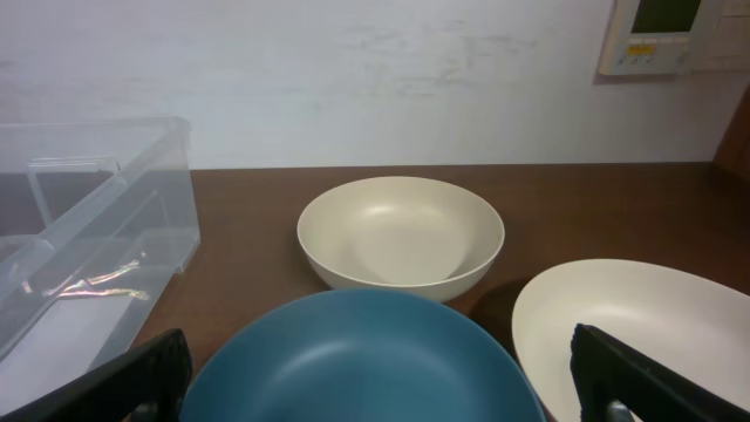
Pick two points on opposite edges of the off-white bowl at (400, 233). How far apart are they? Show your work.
Actual span ~ 19.8 cm
Edges: (298, 223), (499, 248)
Span in pixels = sqrt((499 - 298)**2 + (248 - 223)**2) = 203 px
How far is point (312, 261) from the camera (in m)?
0.331
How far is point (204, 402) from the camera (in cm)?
22.0
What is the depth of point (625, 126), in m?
0.586
